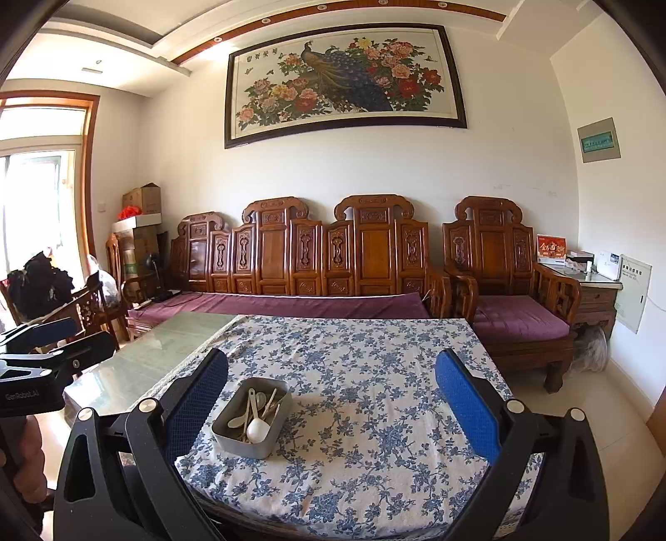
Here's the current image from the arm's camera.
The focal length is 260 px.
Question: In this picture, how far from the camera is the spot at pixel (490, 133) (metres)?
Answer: 1.32 m

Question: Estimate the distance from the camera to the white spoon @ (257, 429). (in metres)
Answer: 0.44 m

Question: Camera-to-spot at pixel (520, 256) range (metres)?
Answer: 1.40 m

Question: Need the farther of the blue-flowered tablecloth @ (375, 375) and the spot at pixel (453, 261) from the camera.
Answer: the spot at pixel (453, 261)

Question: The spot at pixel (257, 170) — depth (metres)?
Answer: 1.75 m

